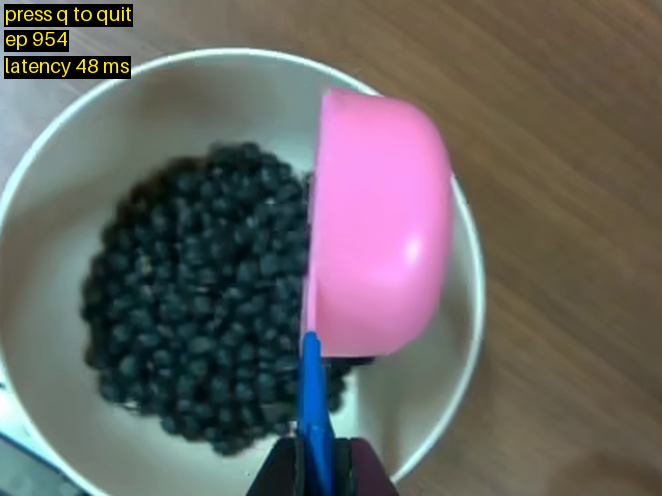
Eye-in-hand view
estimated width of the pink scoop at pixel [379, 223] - 33 mm.
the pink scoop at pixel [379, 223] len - 64 mm.
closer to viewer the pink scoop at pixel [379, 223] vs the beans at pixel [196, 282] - The pink scoop.
